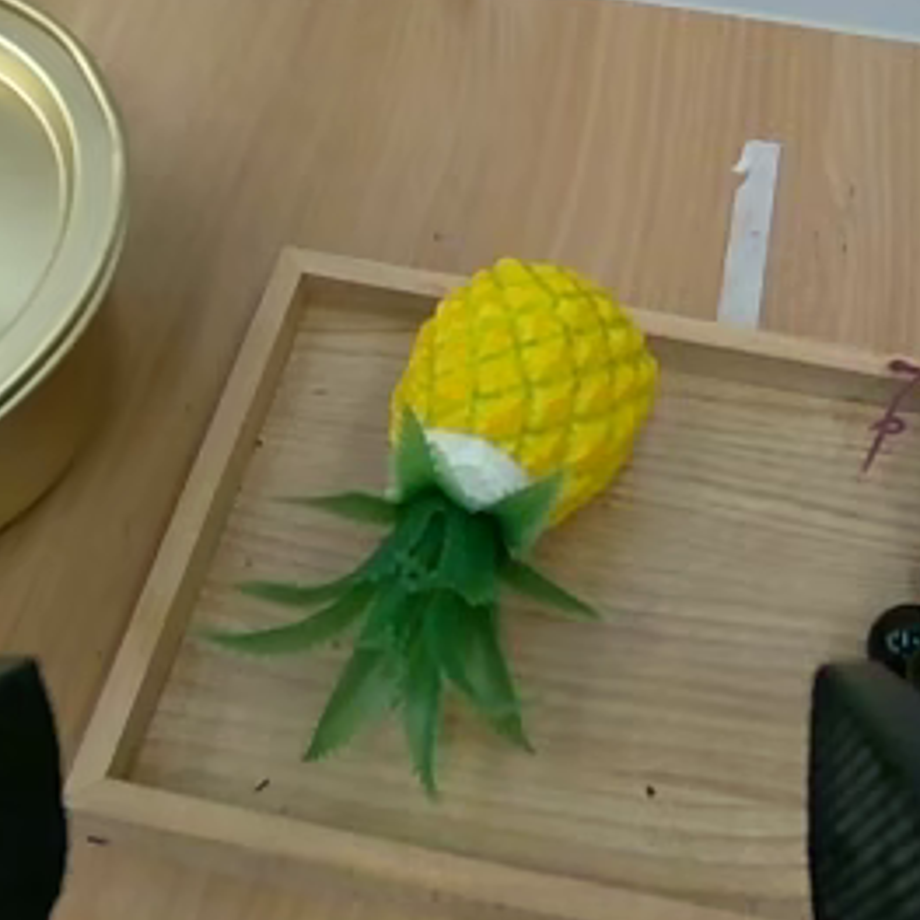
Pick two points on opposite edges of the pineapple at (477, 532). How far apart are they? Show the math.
Actual size ≈ 12.2 cm
Edges: (331, 750), (625, 312)
Size in the image = √((625 - 331)² + (750 - 312)²) = 528 px
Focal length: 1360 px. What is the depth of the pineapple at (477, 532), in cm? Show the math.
Depth = focal length × actual size / size in the image = 1360 × 12.2 / 528 = 31.4 cm
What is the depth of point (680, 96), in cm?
45.4
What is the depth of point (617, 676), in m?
0.332
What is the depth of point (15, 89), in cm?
35.3
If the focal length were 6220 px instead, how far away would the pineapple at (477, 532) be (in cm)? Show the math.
Depth = focal length × actual size / size in the image = 6220 × 12.2 / 528 = 143.7 cm
